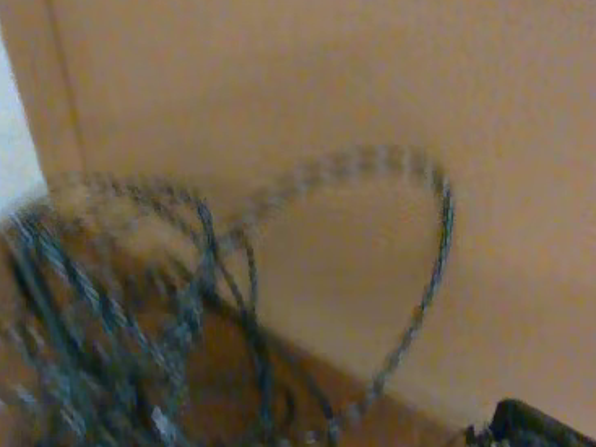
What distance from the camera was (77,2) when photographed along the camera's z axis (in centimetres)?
27.3

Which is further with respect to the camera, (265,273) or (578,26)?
(265,273)

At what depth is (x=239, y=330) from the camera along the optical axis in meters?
0.307

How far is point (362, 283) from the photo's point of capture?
0.863 ft

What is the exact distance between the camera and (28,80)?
12.00 inches

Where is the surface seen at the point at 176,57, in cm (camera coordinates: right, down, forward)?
(-6.0, -8.2, 25.5)

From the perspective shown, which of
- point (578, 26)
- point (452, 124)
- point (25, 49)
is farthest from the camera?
point (25, 49)

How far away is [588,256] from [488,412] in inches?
4.06

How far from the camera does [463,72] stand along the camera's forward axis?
18.6cm

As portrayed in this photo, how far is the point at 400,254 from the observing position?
242 millimetres

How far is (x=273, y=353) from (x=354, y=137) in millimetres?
138

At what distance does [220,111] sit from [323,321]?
124mm

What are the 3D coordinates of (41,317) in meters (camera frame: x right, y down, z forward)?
(-0.153, 0.056, 0.299)

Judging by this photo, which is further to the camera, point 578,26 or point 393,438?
point 393,438

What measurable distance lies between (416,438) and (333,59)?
190 millimetres

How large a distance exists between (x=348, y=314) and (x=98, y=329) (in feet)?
0.472

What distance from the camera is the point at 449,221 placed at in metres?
0.219

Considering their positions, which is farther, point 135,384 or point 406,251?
point 135,384

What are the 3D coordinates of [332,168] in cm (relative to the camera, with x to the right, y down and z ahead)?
(1.4, -2.4, 23.8)

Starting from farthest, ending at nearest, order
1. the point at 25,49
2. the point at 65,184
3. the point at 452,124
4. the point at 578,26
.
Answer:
the point at 65,184, the point at 25,49, the point at 452,124, the point at 578,26

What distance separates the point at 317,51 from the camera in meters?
0.212

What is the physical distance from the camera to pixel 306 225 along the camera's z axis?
0.869 ft
